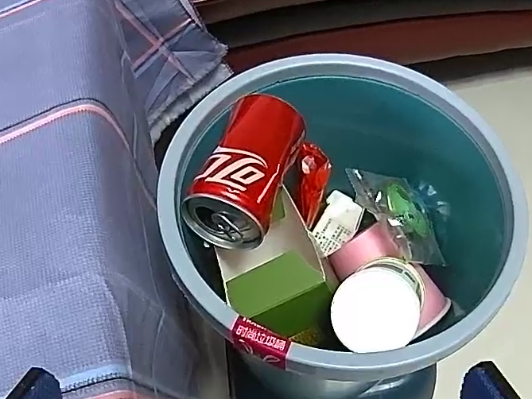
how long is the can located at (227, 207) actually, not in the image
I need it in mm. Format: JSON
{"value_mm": 104}
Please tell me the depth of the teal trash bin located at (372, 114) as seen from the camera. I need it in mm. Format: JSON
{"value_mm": 373}
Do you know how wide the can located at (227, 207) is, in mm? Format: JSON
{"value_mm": 45}
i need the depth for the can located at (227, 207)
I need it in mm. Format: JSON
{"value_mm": 281}
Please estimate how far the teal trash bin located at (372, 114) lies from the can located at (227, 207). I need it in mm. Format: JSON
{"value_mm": 163}
